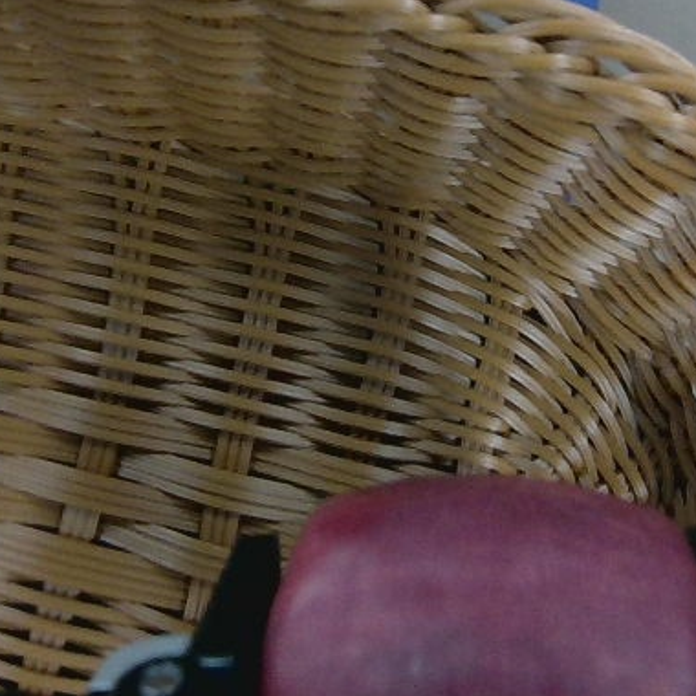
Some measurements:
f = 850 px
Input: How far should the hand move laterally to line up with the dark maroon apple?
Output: Roughly 0.3 cm left.
